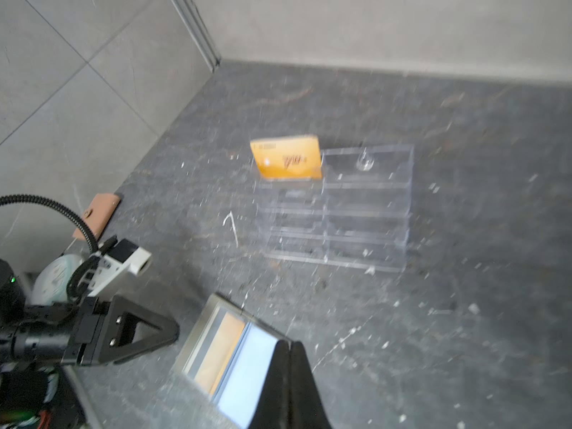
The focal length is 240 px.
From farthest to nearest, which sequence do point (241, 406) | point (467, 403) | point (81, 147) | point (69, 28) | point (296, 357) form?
point (81, 147) > point (69, 28) > point (241, 406) > point (467, 403) > point (296, 357)

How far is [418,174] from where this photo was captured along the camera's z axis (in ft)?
1.146

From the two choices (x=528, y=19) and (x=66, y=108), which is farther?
(x=66, y=108)

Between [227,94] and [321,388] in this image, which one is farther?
[227,94]

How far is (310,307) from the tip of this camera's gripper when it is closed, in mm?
233

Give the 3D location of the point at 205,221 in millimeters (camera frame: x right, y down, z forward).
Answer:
(-147, 13, 446)

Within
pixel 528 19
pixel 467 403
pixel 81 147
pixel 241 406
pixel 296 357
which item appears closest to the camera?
pixel 296 357

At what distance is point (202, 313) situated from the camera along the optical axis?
14.03 inches

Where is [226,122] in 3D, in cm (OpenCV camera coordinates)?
(-13.8, -20.0, 56.4)

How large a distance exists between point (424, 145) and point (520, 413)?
0.311 metres

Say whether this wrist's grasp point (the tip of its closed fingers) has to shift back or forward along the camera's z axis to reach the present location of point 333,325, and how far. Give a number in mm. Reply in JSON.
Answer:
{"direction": "forward", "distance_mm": 203}

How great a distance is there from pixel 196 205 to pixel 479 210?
457mm

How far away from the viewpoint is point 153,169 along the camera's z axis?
1.889 ft

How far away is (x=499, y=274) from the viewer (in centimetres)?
26.5

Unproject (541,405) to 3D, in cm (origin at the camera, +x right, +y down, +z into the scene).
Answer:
(23.3, 16.2, 21.2)

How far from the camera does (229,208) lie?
44.2 cm

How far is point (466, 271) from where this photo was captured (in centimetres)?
27.6

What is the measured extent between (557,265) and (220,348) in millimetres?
404

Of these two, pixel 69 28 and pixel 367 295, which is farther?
pixel 69 28

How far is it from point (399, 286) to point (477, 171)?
0.187 meters

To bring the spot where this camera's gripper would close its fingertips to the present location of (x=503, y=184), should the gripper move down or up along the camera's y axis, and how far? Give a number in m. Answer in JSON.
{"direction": "up", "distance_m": 0.087}

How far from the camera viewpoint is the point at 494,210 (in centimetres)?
29.5

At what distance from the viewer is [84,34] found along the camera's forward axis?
526mm

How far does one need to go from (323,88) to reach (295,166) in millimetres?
282

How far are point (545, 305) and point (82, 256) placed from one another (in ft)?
2.462

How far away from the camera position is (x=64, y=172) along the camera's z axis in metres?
0.577

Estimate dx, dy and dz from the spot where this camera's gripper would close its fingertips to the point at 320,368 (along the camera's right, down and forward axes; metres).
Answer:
(0.037, 0.119, 0.188)
